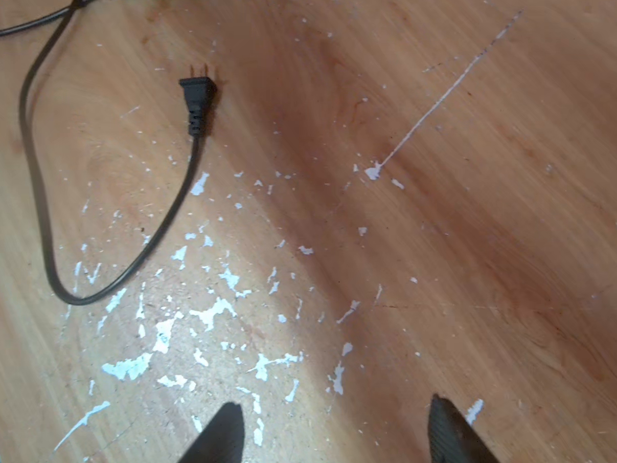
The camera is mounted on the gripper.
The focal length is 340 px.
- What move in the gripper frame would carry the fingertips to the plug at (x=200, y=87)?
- left: 11.5 cm, up: 5.5 cm, forward: 23.3 cm
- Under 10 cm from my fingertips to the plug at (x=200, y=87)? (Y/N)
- N
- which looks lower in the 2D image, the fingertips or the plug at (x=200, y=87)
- the fingertips
